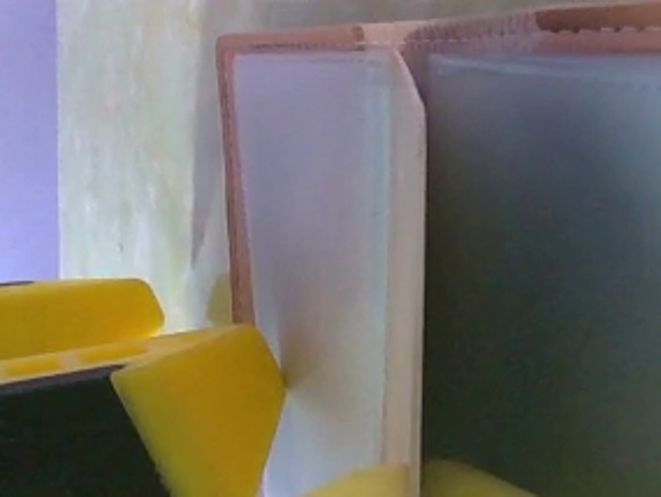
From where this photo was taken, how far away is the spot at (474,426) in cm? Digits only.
11.4

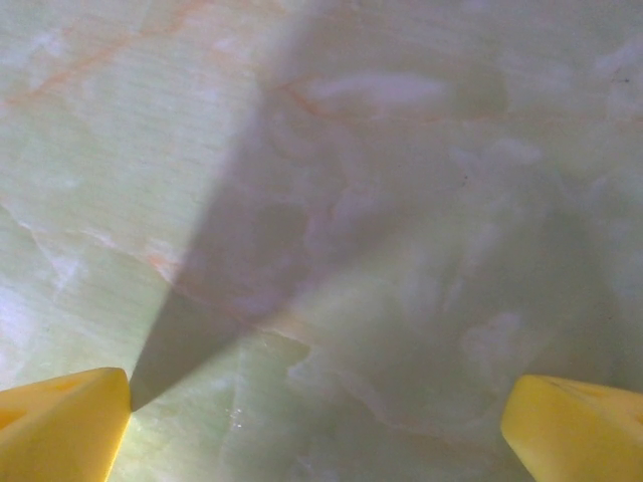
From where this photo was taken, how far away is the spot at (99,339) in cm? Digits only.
9.6

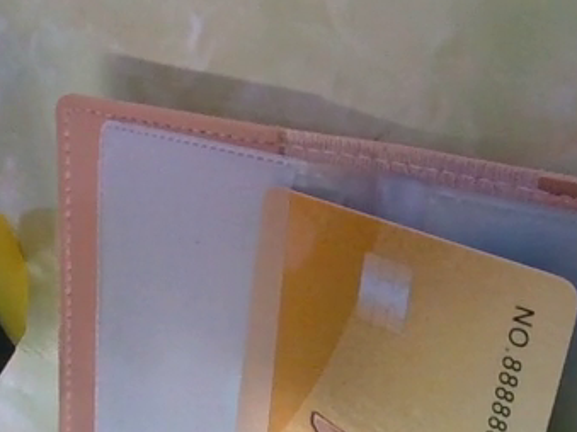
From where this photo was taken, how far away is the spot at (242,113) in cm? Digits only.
12.9

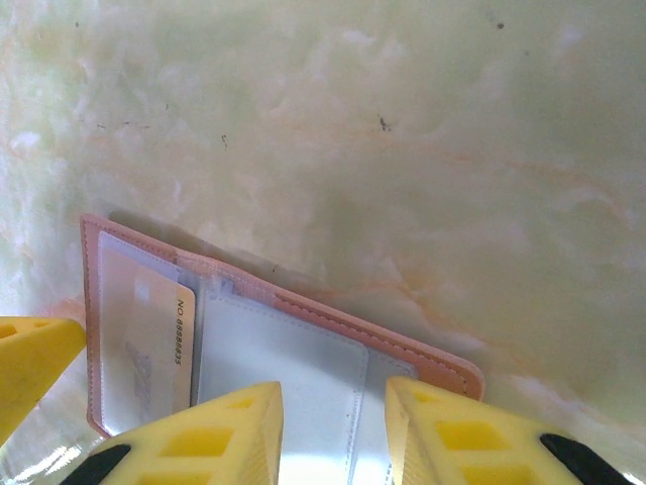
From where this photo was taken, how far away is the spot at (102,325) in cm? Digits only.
16.7

